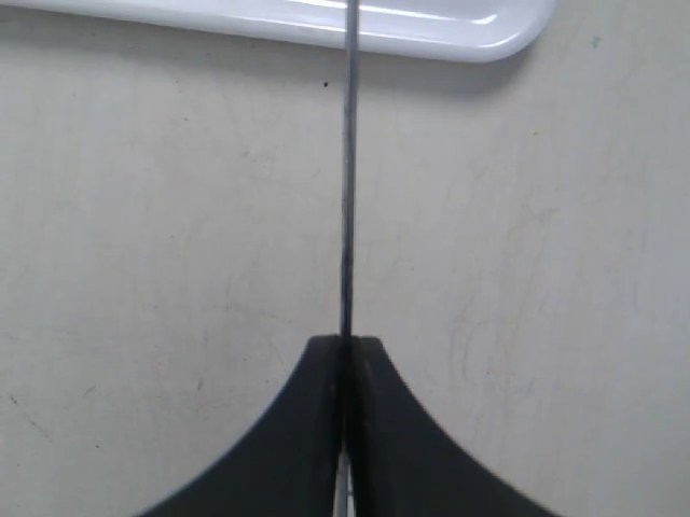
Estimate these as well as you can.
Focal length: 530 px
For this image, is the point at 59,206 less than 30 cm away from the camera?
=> yes
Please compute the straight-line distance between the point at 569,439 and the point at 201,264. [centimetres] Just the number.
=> 18.9
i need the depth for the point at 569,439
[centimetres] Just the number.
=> 25.3
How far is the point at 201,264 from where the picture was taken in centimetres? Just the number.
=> 22.1
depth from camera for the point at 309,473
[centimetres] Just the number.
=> 6.7
